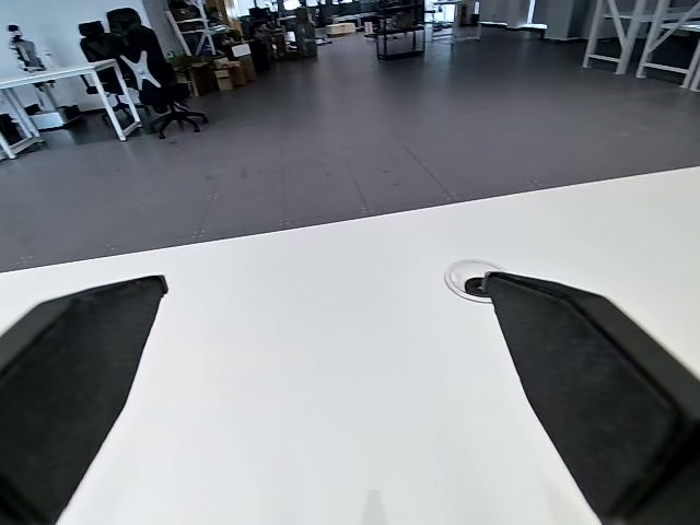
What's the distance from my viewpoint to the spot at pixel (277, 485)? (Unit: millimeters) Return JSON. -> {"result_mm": 201}
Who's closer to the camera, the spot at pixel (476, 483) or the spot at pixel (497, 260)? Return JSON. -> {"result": "spot at pixel (476, 483)"}
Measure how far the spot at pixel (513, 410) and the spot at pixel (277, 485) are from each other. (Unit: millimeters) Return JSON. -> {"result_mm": 158}
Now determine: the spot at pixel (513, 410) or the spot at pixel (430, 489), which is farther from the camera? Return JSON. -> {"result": "spot at pixel (513, 410)"}
